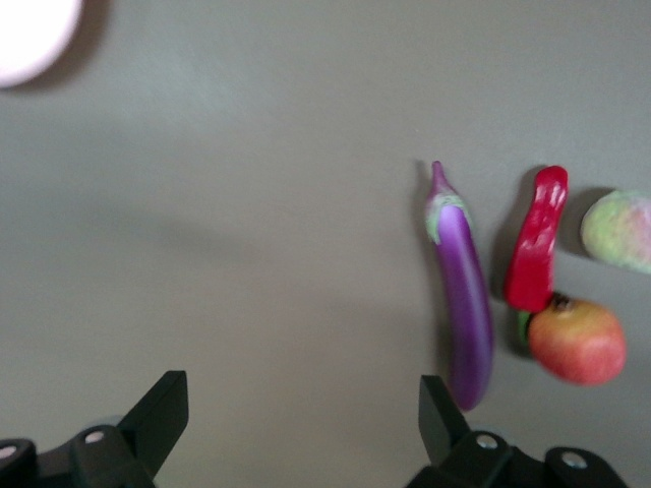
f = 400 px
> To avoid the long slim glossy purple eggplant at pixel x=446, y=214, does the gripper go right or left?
Left.
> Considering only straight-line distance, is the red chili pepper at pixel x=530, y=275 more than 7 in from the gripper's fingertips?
Yes.
